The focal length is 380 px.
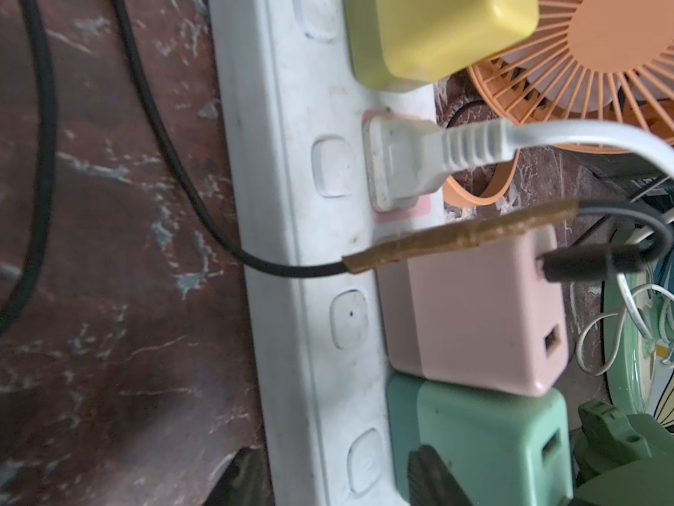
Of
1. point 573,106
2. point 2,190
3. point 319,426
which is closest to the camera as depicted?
point 2,190

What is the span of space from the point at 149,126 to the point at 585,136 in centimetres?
11.3

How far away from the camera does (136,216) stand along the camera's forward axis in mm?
103

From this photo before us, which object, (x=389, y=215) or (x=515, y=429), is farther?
(x=389, y=215)

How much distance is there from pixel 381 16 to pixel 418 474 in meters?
0.107

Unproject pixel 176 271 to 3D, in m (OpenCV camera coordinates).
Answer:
(-0.046, 0.005, 0.110)

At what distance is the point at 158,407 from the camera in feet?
0.350

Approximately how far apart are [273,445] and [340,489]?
2.4 centimetres

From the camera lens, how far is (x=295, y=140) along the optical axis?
10.3cm

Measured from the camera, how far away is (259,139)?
0.104 metres

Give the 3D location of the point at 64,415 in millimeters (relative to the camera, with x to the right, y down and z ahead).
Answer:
(-65, 36, 92)

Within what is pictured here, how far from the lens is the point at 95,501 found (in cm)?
9.6

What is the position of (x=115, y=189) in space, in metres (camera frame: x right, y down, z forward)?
(-0.058, -0.016, 0.099)

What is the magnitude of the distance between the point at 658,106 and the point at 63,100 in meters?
0.227

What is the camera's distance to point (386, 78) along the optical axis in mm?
111

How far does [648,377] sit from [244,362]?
0.535m

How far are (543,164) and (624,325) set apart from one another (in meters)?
0.222

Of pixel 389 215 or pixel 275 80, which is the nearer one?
pixel 275 80

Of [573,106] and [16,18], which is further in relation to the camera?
[573,106]

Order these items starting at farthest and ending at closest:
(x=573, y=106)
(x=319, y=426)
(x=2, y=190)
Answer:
(x=573, y=106)
(x=319, y=426)
(x=2, y=190)

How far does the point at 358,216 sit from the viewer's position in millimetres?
117

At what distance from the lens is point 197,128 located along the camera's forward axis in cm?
11.4

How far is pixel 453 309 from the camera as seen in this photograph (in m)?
0.104
